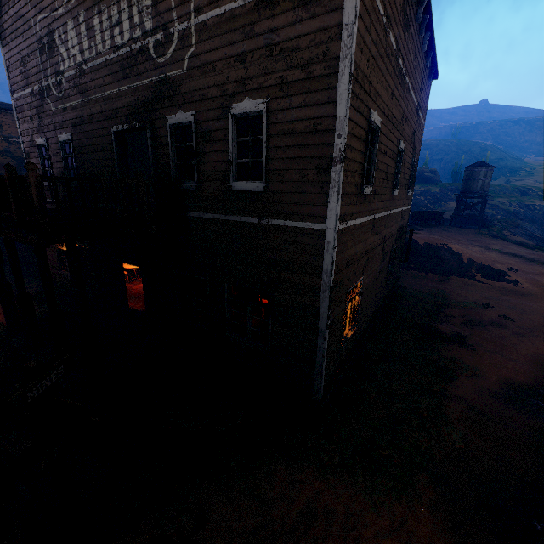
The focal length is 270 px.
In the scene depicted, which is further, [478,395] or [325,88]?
[478,395]

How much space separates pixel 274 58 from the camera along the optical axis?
499 centimetres

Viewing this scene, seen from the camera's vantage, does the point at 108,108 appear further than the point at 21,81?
No

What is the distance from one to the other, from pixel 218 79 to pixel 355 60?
2.84 meters

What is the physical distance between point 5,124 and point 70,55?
64.9ft

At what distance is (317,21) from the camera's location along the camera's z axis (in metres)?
4.49

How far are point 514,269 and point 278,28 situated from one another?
2208cm

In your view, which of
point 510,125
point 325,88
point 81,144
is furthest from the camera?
point 510,125

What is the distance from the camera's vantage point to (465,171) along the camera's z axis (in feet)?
95.0

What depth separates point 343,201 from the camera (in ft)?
17.5

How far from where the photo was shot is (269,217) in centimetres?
585

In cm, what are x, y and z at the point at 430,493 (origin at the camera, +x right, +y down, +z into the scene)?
(314, 438, 538)

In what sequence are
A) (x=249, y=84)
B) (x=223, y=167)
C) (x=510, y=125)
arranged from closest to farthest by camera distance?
(x=249, y=84), (x=223, y=167), (x=510, y=125)

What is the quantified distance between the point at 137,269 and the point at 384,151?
41.5ft

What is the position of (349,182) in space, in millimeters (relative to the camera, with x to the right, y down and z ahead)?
(1546, -1782, 5406)

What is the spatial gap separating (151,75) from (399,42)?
6.27m

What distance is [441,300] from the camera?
15.2 m

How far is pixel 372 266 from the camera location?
884 centimetres

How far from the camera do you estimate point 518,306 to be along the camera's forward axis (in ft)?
48.3

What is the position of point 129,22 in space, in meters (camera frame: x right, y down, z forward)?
(-3.52, -6.17, 6.73)

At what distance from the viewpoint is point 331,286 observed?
5.54m

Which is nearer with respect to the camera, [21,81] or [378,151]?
[378,151]

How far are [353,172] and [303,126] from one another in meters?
1.36
